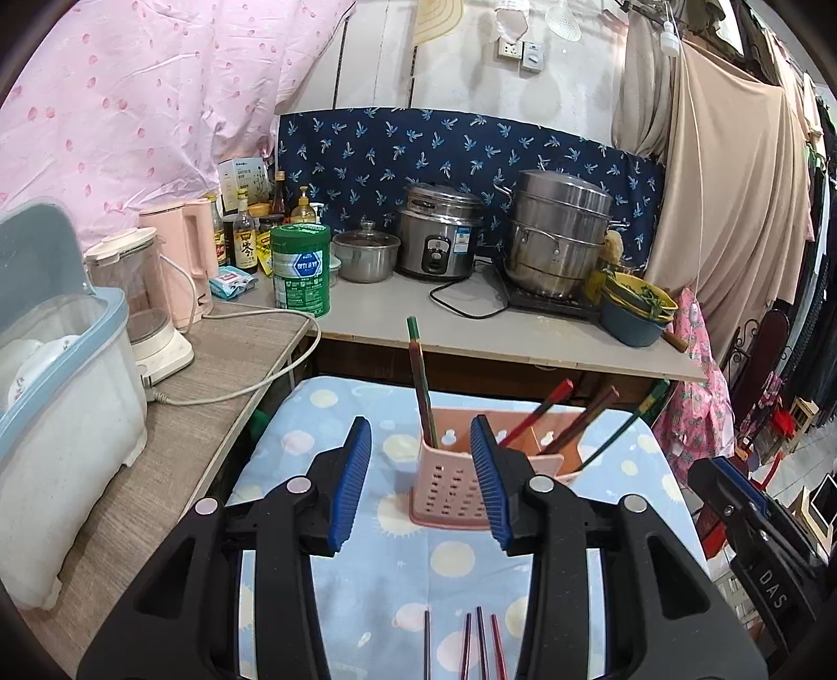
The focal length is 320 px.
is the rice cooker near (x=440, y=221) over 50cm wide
Nope

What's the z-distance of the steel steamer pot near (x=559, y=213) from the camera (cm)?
About 69.5cm from the camera.

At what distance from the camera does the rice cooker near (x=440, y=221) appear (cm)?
Roughly 81.6cm from the viewpoint.

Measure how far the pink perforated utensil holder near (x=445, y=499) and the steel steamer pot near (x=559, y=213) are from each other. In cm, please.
Around 68.9cm.

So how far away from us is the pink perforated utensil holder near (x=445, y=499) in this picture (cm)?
The depth is 31.3cm.

